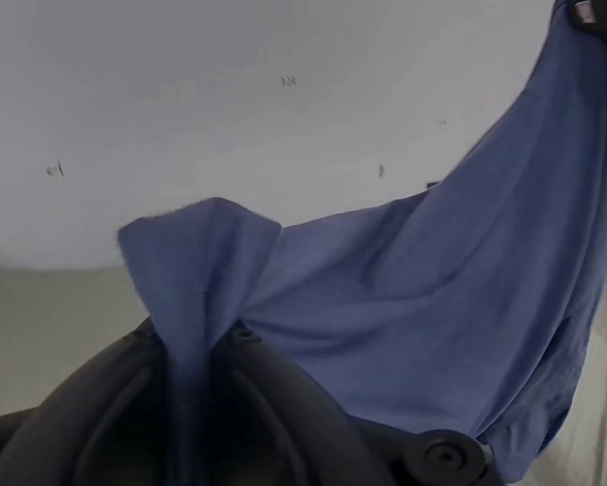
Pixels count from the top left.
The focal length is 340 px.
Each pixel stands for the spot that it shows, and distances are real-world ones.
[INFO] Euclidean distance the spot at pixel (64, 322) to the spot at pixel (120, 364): 700 millimetres
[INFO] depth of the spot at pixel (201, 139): 815 millimetres
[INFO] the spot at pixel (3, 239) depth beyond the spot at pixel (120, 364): 622 millimetres
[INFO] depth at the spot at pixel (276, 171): 945 millimetres
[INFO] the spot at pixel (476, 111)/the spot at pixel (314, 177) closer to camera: the spot at pixel (314, 177)
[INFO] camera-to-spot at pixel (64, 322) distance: 596 millimetres
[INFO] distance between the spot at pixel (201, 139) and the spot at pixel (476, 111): 1057 millimetres
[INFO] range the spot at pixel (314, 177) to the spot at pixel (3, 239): 932 millimetres
